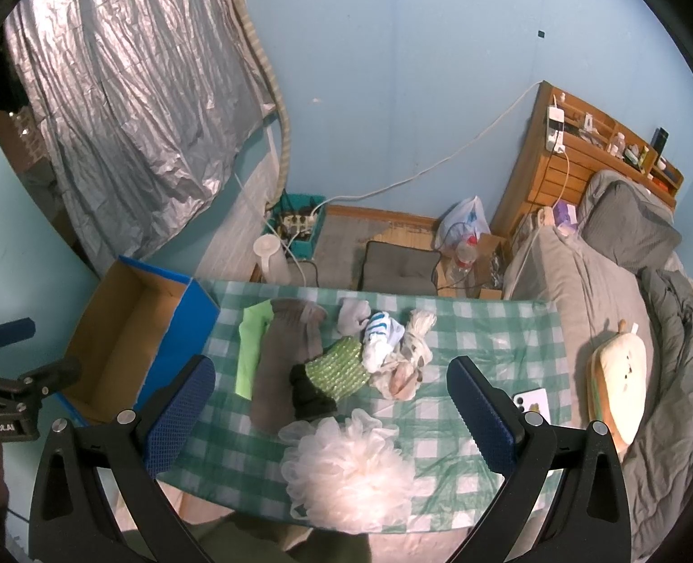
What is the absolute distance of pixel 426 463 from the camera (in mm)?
326

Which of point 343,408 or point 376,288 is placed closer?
point 343,408

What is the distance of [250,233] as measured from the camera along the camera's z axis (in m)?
1.234

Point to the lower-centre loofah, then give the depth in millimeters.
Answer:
[347, 471], 241 millimeters

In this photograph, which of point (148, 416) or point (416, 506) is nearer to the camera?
point (148, 416)

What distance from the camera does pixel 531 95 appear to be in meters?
0.765

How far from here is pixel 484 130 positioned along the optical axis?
974 millimetres

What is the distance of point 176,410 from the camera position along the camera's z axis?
0.229ft

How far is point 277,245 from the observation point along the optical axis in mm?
1141

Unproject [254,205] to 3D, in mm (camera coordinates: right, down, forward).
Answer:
(-431, -357, 1227)

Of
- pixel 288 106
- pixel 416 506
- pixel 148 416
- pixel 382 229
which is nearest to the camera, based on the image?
pixel 148 416

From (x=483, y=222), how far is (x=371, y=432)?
3.885 feet

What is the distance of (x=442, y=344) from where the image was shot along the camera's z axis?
0.427m

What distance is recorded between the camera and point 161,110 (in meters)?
0.454

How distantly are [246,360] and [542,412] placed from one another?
0.493 metres

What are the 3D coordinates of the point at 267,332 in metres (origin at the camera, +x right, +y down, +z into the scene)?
(-0.116, 0.075, 0.394)

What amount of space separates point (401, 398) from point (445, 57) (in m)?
1.125

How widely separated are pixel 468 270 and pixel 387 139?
0.703 meters
